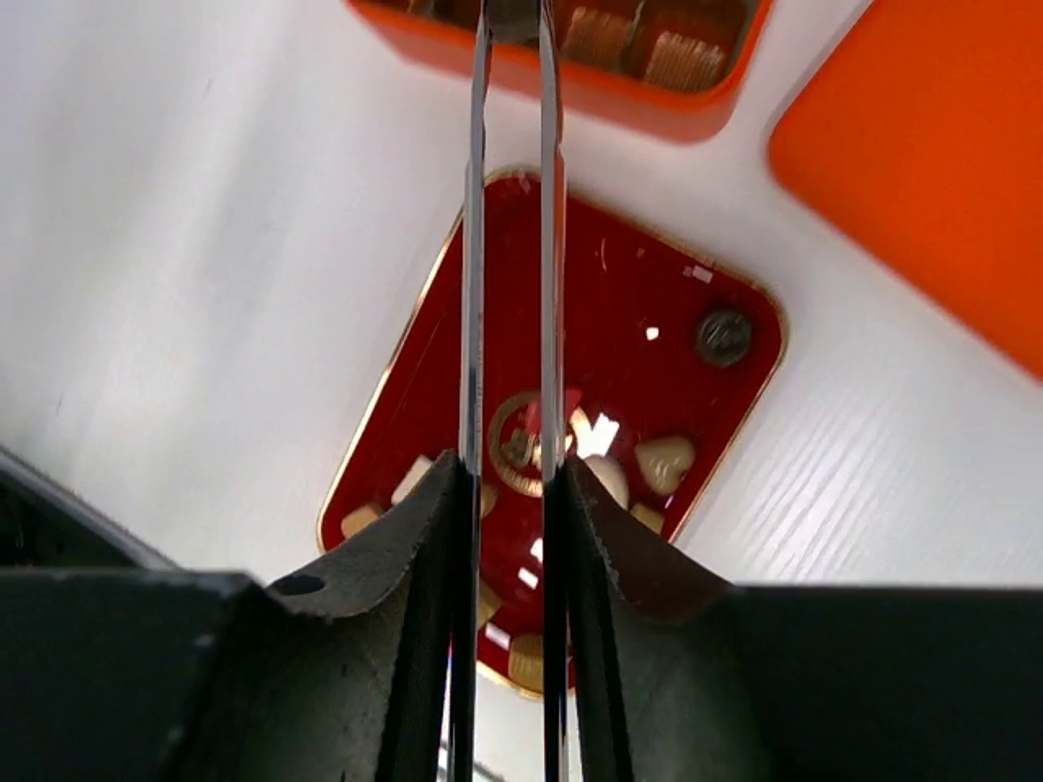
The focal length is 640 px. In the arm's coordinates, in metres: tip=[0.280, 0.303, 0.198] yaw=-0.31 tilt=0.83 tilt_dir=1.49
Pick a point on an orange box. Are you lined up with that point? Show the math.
Orange box: pixel (664, 74)
Where the gripper would land, going straight down: (603, 401)
Error right in the picture ≈ 0.027 m
Error up in the picture ≈ 0.156 m
Picture right, in the arm's axes = (cos(yaw), sin(yaw)) = (cos(-0.31), sin(-0.31)) = (0.952, -0.305)
Picture up, in the arm's axes = (-sin(yaw), cos(yaw)) = (0.305, 0.952)
Move = error right × picture right + error up × picture up = 0.027 × (0.952, -0.305) + 0.156 × (0.305, 0.952) = (0.073, 0.140) m
Target = tip + move = (0.280, 0.303) + (0.073, 0.140) = (0.353, 0.443) m
Distance to move = √(0.073² + 0.140²) = 0.158 m
Lined up (within 0.02 m)? 0.158 ≥ 0.02, so no
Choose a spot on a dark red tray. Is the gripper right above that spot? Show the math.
Dark red tray: pixel (639, 292)
Where the gripper would land, going straight down: (603, 401)
Error right in the picture ≈ 0.017 m
Error up in the picture ≈ 0.055 m
Picture right, in the arm's axes = (cos(yaw), sin(yaw)) = (cos(-0.31), sin(-0.31)) = (0.952, -0.305)
Picture up, in the arm's axes = (-sin(yaw), cos(yaw)) = (0.305, 0.952)
Move = error right × picture right + error up × picture up = 0.017 × (0.952, -0.305) + 0.055 × (0.305, 0.952) = (0.033, 0.047) m
Target = tip + move = (0.280, 0.303) + (0.033, 0.047) = (0.313, 0.350) m
Distance to move = √(0.033² + 0.047²) = 0.057 m
Lined up (within 0.02 m)? 0.057 ≥ 0.02, so no
